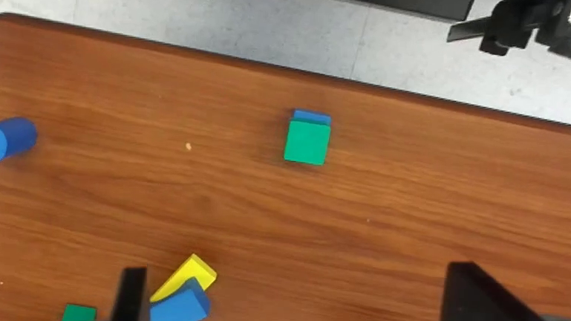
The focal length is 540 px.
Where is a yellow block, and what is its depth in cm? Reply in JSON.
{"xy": [194, 269], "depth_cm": 48.9}
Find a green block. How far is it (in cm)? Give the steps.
Location: (307, 139)
Opposite edges: (303, 163), (310, 122)
Span in the image = √((310 - 303)² + (163 - 122)²) = 42 px
True span ≈ 3.0 cm
Distance = focal length · true span / span in the image = 540 · 3.0 / 42 = 38.6 cm
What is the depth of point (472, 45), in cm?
112.6
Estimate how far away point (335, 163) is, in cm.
46.3
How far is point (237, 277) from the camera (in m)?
0.504
